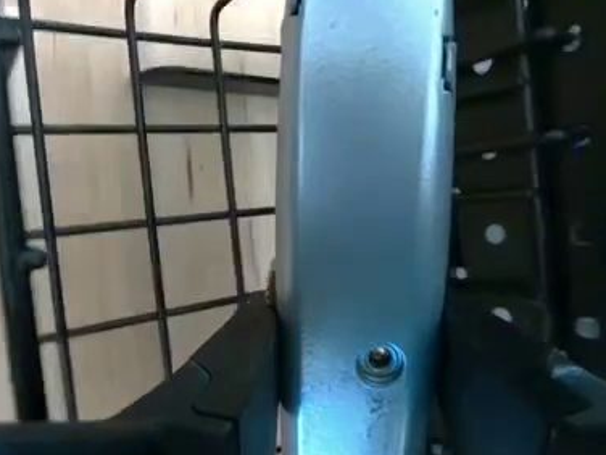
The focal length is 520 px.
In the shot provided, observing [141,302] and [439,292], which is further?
[141,302]

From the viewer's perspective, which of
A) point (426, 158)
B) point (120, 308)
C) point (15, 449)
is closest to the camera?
point (15, 449)

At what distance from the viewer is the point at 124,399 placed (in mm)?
193

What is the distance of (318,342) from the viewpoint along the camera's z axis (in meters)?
0.083

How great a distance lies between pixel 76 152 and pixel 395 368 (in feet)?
0.479

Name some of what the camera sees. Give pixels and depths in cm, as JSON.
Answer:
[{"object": "basket", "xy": [134, 171], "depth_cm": 19.6}]

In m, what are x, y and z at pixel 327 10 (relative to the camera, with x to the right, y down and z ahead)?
(0.004, -0.033, 0.078)

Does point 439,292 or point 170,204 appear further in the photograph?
point 170,204

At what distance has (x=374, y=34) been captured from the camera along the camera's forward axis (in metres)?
0.078

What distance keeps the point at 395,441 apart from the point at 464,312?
0.025 meters

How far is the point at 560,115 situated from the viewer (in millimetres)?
151

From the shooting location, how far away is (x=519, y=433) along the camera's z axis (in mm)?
63

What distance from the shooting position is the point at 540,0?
0.152 metres

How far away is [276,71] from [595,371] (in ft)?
0.570

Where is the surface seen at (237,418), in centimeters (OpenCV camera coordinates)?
(-0.7, 2.1, 5.7)

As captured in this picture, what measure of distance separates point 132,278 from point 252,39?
0.119 metres

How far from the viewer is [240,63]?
0.228 m

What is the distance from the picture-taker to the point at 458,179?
0.175 m
